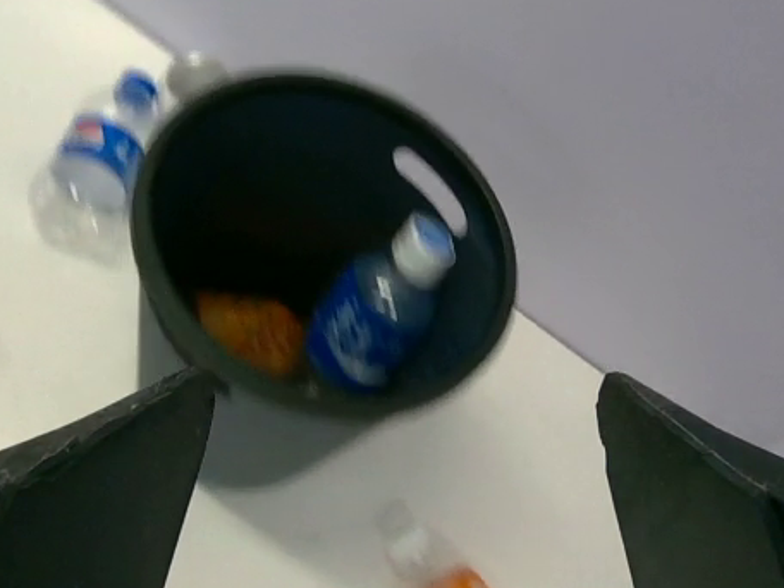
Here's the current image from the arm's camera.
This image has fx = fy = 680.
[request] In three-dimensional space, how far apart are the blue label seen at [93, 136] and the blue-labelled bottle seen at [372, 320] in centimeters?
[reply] approximately 27.2 centimeters
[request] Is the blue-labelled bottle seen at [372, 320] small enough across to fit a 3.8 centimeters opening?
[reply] no
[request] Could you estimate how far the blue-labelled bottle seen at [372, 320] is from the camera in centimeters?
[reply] approximately 40.1 centimeters
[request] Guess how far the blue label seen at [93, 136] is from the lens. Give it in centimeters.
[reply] approximately 49.8 centimeters
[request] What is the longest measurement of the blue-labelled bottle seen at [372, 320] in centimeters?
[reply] approximately 12.4 centimeters
